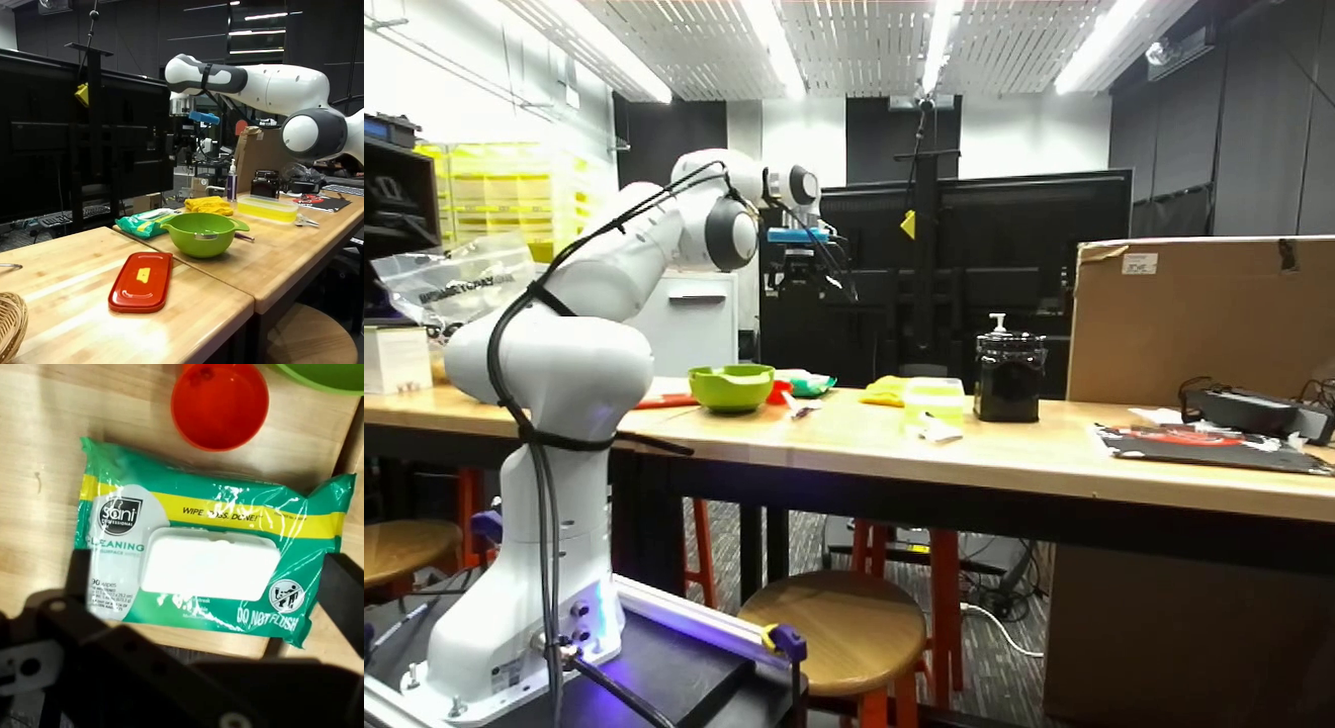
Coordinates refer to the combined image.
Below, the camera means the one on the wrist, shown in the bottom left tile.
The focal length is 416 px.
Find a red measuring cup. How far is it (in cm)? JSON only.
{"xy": [220, 402], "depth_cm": 34.6}
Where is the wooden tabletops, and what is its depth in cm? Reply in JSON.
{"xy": [24, 411], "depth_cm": 35.4}
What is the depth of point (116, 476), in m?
0.330
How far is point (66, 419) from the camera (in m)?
0.357
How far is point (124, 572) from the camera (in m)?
0.363
